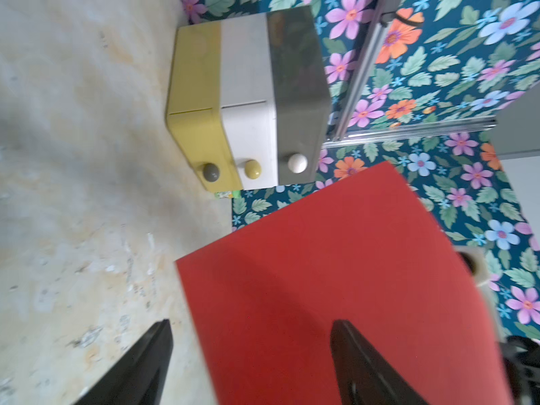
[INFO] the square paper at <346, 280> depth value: 11.6 cm
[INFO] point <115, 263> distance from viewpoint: 18.2 cm
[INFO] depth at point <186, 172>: 35.0 cm
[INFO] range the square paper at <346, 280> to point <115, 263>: 18.2 cm
